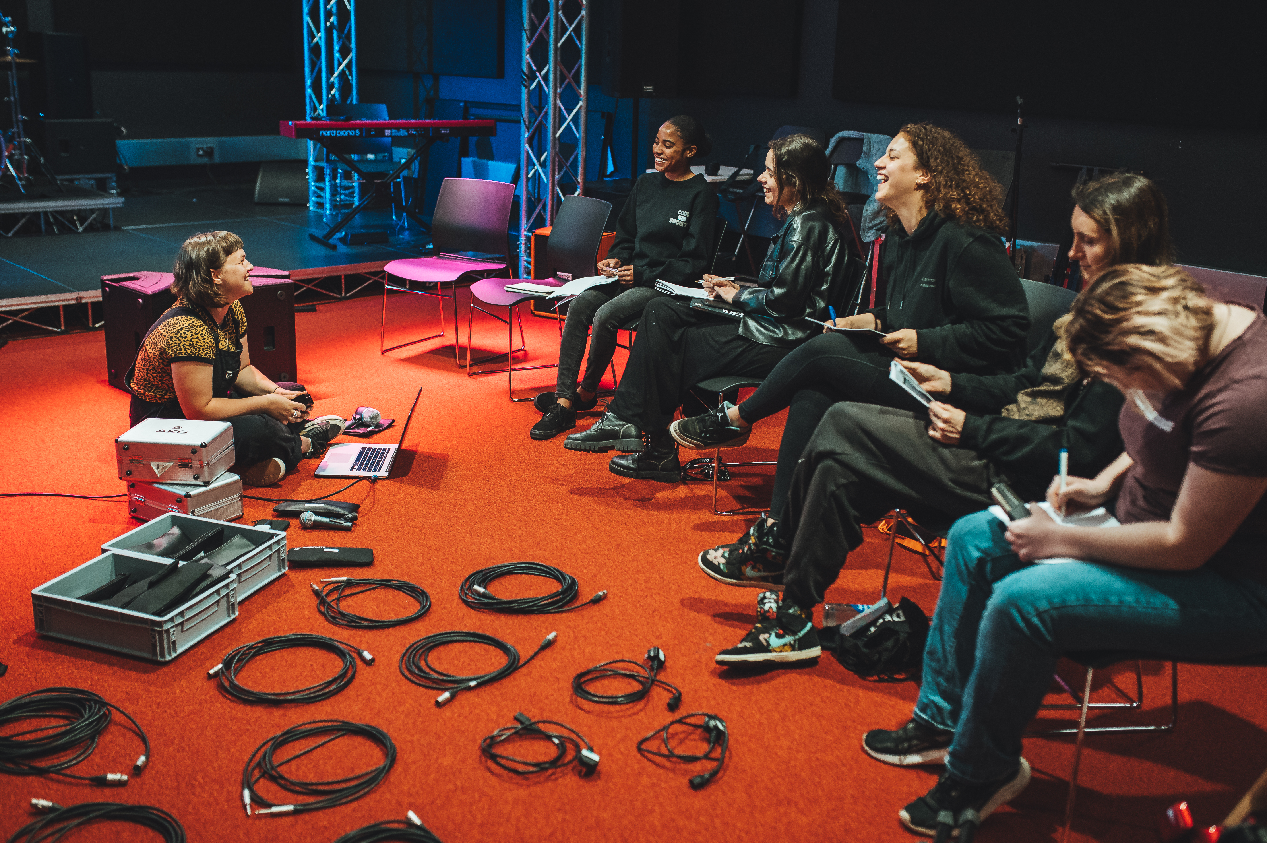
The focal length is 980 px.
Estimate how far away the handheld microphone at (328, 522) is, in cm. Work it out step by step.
Edges: (299, 520), (352, 523)
Physical span across the view ≈ 18.1 cm
Span in pixels = sqrt((352 - 299)^2 + (523 - 520)^2) = 53 px
Depth = focal length * physical span / span in pixels = 980 * 18.1 / 53 = 334.7 cm
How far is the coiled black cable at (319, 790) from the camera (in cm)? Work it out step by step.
Edges: (242, 777), (395, 751)
Physical span across the view ≈ 34.2 cm
Span in pixels = sqrt((395 - 242)^2 + (777 - 751)^2) = 155 px
Depth = focal length * physical span / span in pixels = 980 * 34.2 / 155 = 216.2 cm
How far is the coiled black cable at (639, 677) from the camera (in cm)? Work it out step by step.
Edges: (573, 690), (665, 661)
Physical span across the view ≈ 25.2 cm
Span in pixels = sqrt((665 - 573)^2 + (690 - 661)^2) = 96 px
Depth = focal length * physical span / span in pixels = 980 * 25.2 / 96 = 257.2 cm
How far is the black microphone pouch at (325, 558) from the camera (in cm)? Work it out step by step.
Edges: (287, 557), (373, 555)
Physical span across the view ≈ 27.0 cm
Span in pixels = sqrt((373 - 287)^2 + (557 - 555)^2) = 86 px
Depth = focal length * physical span / span in pixels = 980 * 27.0 / 86 = 307.7 cm
